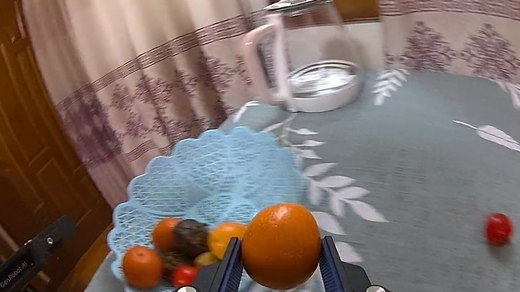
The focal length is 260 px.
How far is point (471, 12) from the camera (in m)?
0.329
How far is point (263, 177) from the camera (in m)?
0.289
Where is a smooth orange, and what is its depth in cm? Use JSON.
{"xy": [282, 239], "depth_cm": 10.1}
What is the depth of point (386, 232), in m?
0.220
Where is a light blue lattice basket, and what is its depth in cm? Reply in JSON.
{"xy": [219, 176], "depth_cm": 31.8}
